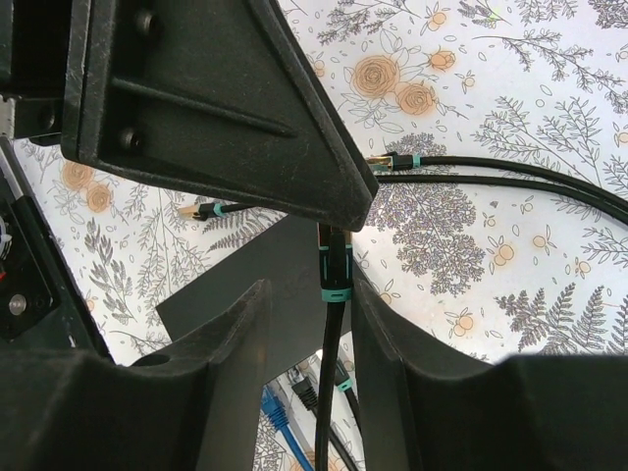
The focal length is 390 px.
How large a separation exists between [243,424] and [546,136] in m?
0.301

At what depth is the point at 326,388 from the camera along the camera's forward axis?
0.162m

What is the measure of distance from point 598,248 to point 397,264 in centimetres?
14.0

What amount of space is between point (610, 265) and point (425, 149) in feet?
0.508

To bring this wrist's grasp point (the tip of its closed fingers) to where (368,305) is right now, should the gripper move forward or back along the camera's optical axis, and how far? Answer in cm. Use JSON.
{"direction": "back", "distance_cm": 3.6}

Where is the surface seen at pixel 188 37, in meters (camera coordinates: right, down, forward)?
(-0.033, -0.053, 0.100)

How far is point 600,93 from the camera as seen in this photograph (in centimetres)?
28.4

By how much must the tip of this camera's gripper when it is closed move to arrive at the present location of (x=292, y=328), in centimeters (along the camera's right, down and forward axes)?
(-1.4, 4.6, 13.6)

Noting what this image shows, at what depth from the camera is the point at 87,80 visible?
0.299ft

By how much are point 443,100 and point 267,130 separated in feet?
0.810

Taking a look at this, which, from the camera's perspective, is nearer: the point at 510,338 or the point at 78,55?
the point at 78,55

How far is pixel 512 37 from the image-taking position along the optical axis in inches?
12.02

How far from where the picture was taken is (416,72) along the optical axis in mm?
319

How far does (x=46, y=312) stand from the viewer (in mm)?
364

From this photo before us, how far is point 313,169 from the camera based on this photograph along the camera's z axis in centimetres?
11.4

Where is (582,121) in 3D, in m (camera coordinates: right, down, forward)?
(0.200, -0.089, 0.284)

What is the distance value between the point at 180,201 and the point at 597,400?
0.356 m

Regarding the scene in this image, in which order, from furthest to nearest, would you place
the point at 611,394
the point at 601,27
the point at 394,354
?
1. the point at 601,27
2. the point at 394,354
3. the point at 611,394

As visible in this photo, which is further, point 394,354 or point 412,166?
point 412,166

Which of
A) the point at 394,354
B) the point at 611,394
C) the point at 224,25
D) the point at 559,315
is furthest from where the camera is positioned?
the point at 559,315

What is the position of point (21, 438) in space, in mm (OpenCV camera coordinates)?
(-23, 16, 30)

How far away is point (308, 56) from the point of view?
0.344m

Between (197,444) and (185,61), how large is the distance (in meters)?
0.091

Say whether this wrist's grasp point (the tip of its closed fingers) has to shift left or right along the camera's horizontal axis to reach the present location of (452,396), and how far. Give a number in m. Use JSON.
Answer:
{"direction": "right", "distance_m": 0.018}

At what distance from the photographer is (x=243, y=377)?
8.9cm

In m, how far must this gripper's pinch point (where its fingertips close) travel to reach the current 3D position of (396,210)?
0.176
